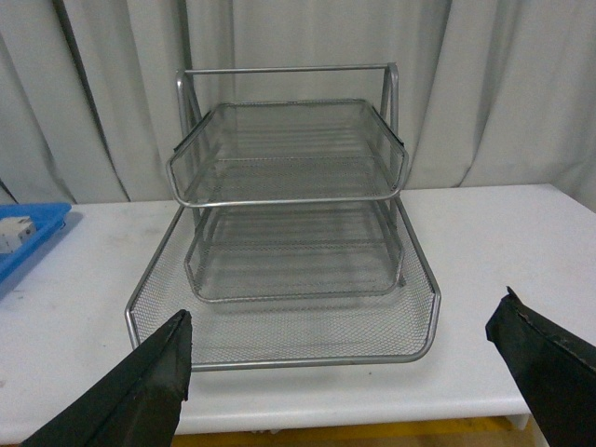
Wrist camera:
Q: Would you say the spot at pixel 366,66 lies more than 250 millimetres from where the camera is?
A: Yes
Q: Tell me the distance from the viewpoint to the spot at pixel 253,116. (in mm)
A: 680
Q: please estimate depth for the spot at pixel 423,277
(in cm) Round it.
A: 33
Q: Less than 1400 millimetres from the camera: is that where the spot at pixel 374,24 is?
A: Yes
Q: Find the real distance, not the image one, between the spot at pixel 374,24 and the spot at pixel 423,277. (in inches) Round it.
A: 18
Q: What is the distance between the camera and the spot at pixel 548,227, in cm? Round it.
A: 63
